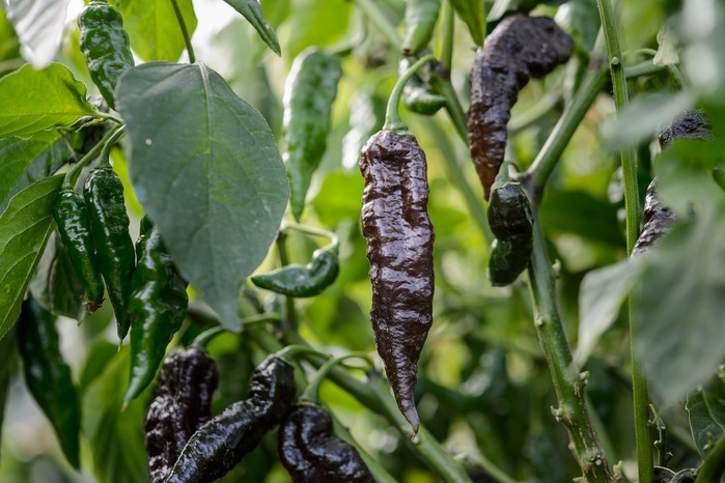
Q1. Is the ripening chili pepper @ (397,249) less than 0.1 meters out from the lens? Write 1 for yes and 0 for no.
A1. 0

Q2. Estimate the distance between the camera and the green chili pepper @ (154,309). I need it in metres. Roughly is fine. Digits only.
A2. 0.34

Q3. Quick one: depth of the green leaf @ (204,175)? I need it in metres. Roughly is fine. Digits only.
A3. 0.32

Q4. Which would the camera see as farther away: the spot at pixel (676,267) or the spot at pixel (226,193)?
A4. spot at pixel (226,193)

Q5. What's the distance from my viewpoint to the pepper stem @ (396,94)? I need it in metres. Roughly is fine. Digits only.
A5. 0.36

